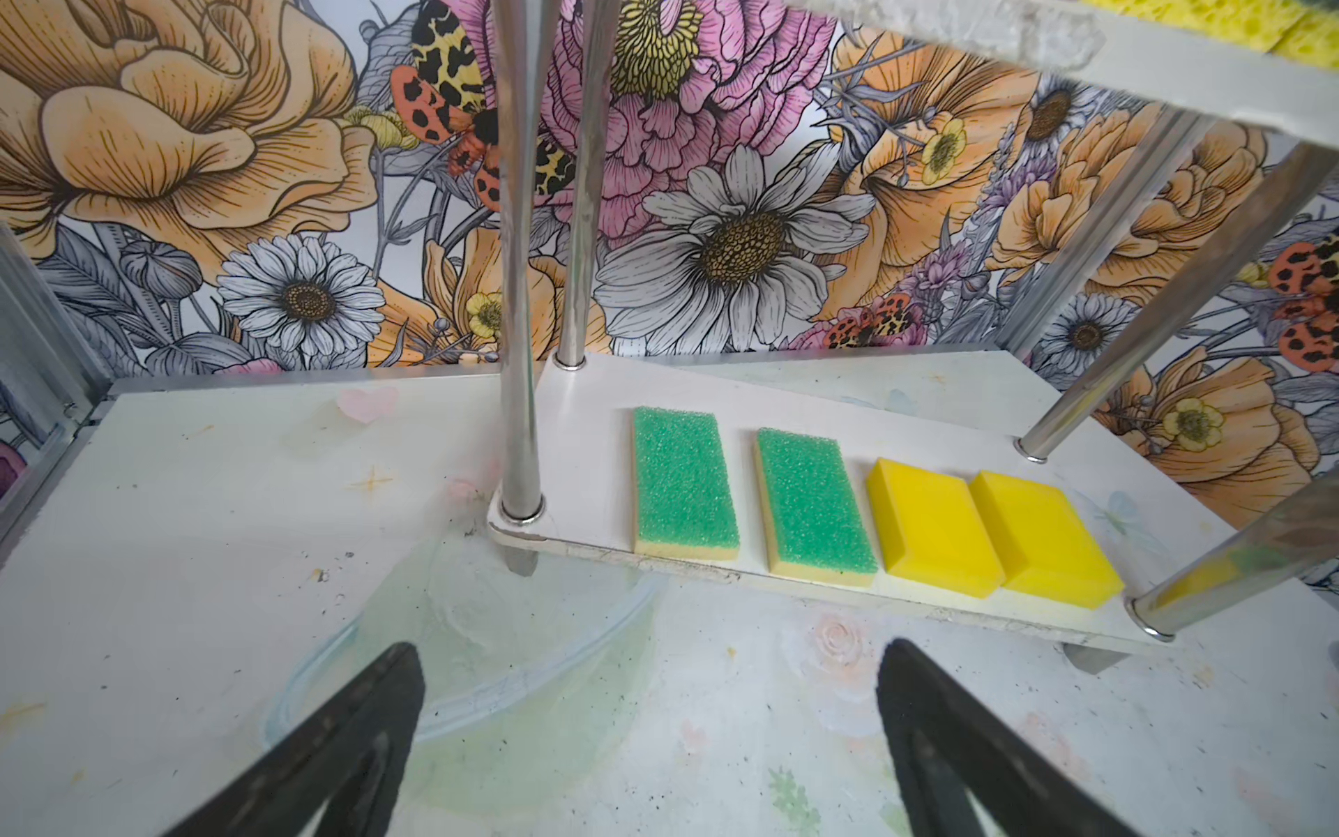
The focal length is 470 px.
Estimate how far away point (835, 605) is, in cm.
37.7
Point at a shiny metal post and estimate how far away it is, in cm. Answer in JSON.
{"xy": [1151, 333], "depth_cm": 37.4}
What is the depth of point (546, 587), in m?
0.35
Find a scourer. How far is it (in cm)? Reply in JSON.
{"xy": [685, 507], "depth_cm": 31.3}
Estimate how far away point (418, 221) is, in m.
0.43
